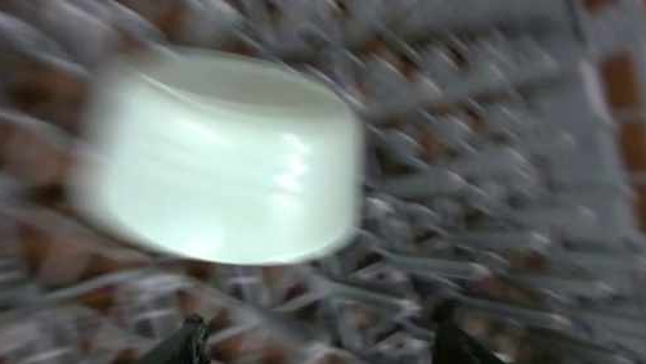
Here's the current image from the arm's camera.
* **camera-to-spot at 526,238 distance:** 36.2 centimetres
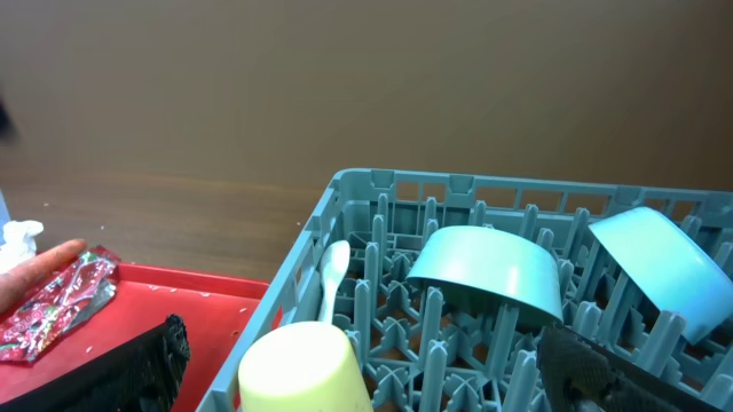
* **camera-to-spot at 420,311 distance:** 33.8 centimetres
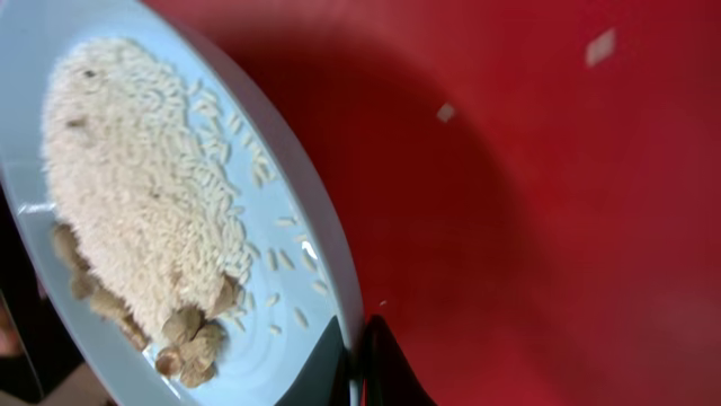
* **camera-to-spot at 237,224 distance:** 9.7 centimetres
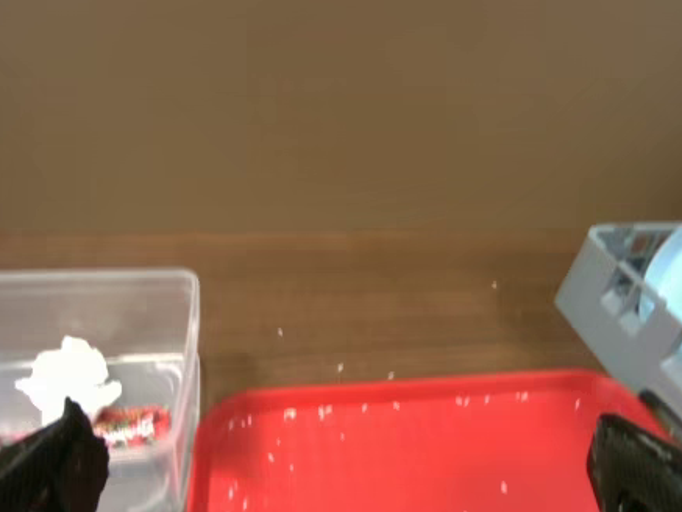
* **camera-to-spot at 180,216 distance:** 67.1 centimetres
